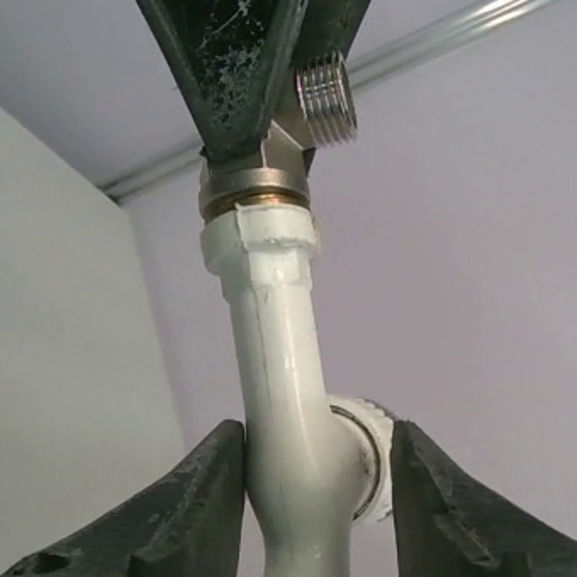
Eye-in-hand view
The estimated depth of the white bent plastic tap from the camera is 5 in.
